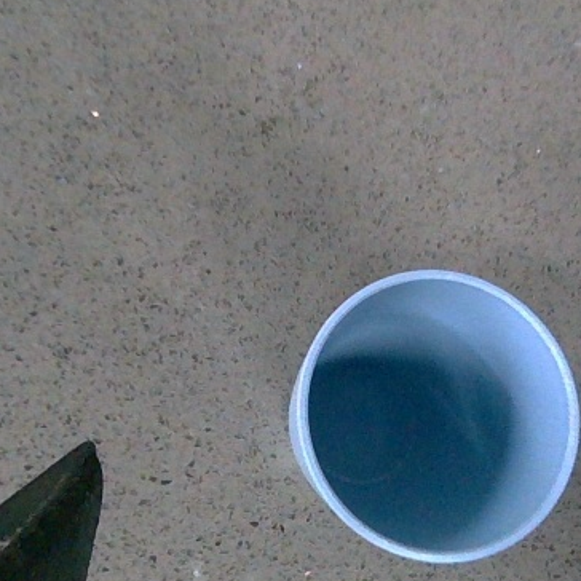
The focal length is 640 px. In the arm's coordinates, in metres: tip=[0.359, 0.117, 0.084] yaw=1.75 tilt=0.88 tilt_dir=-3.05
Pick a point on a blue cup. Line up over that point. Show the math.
Blue cup: pixel (436, 411)
Going straight down, the gripper lands at: (322, 491)
Offset right in the image ≈ 0.062 m
Offset up in the image ≈ 0.044 m
Image right, in the arm's axes = (cos(yaw), sin(yaw)) = (cos(1.75), sin(1.75)) = (-0.178, 0.984)
Image up, in the arm's axes = (-sin(yaw), cos(yaw)) = (-0.984, -0.178)
Move = offset right · image right + offset up · image up = 0.062 · (-0.178, 0.984) + 0.044 · (-0.984, -0.178) = (-0.054, 0.053) m
Goal = tip + move = (0.359, 0.117) + (-0.054, 0.053) = (0.305, 0.170) m
Distance to move = √((-0.054)² + 0.053²) = 0.076 m
Lined up before moving (within 0.02 m)? 0.076 ≥ 0.02, so no
